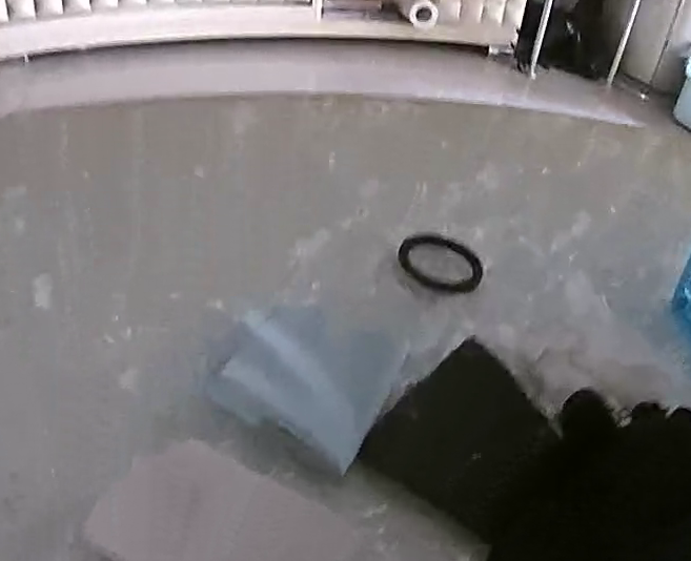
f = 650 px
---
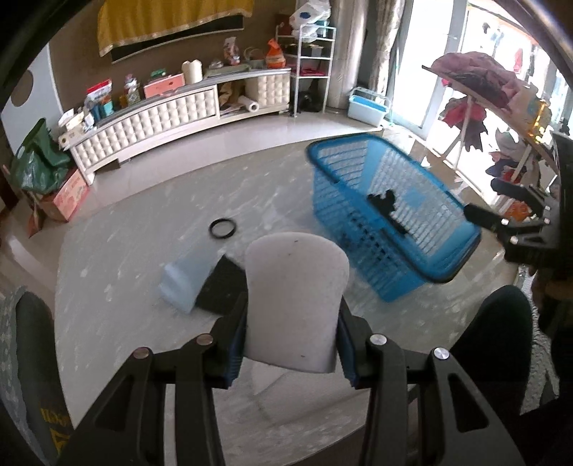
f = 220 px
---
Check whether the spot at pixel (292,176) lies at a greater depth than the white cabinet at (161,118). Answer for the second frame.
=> no
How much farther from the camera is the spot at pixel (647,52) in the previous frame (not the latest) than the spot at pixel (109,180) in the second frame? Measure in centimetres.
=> 68.2 centimeters
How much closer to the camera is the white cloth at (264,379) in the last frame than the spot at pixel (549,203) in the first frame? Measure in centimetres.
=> 19.9 centimeters
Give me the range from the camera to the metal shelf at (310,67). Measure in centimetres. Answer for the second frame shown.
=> 136.1 centimeters
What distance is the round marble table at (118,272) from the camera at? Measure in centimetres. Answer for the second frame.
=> 29.5 centimeters
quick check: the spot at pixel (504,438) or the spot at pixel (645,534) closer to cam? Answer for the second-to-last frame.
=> the spot at pixel (645,534)
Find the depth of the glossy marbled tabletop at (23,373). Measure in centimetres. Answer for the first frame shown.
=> 25.9 centimeters
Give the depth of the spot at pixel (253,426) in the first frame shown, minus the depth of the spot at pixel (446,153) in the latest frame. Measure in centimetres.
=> -50.1 centimeters
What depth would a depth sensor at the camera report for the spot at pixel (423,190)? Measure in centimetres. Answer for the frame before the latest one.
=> 40.8 centimeters
